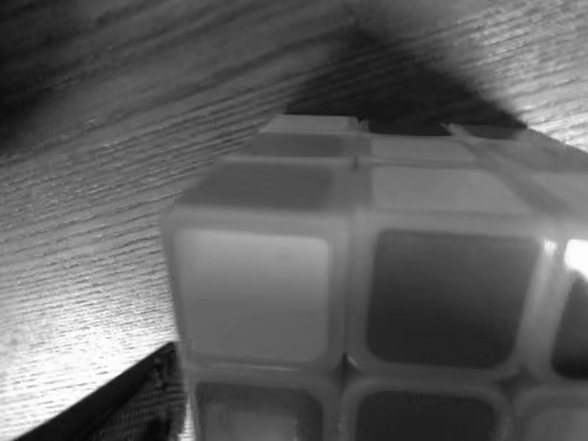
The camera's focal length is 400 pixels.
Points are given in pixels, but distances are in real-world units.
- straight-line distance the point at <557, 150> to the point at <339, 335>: 2.0 inches
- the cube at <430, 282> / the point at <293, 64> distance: 2.5 inches
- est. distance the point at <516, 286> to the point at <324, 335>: 0.8 inches
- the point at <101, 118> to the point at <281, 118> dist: 1.7 inches
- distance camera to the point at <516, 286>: 1.5 inches
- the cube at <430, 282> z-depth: 1.5 inches
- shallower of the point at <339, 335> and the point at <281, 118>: the point at <339, 335>
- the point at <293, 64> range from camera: 3.3 inches
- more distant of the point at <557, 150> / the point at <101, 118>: the point at <101, 118>
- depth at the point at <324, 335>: 1.6 inches
